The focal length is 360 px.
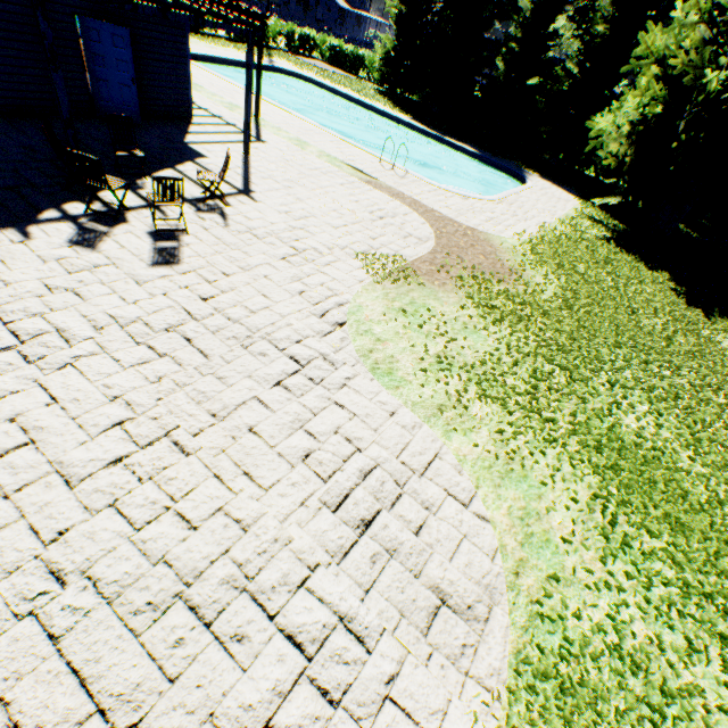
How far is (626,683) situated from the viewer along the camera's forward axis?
3.63 metres

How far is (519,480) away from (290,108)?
3177 cm

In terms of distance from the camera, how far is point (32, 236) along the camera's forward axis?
613cm

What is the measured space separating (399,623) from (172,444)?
3078mm

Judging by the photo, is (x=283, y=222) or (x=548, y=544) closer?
(x=548, y=544)

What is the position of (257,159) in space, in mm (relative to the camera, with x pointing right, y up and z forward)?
(-3369, 6468, 11531)

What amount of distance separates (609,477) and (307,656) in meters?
4.94

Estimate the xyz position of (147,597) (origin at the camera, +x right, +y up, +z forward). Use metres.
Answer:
(-1.88, -2.03, 3.15)

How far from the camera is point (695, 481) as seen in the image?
19.8ft

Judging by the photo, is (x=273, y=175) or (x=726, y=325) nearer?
(x=273, y=175)

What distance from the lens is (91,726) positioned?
2.57 m

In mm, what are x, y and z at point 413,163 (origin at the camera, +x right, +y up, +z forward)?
(3352, 13599, 24656)

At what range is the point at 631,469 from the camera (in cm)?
580

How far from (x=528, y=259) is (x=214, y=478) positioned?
11.0 metres

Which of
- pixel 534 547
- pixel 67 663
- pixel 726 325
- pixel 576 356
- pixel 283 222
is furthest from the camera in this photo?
pixel 726 325

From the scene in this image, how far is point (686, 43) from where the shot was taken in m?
14.9

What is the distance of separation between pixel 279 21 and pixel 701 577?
45.2 m

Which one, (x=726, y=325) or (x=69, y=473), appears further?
(x=726, y=325)

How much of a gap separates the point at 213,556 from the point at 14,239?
20.6 ft

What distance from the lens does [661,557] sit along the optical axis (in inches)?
189

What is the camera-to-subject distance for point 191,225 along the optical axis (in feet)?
25.2

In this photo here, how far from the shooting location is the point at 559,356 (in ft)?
25.5

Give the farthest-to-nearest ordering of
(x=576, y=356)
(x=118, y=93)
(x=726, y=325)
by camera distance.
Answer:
(x=726, y=325) > (x=118, y=93) > (x=576, y=356)
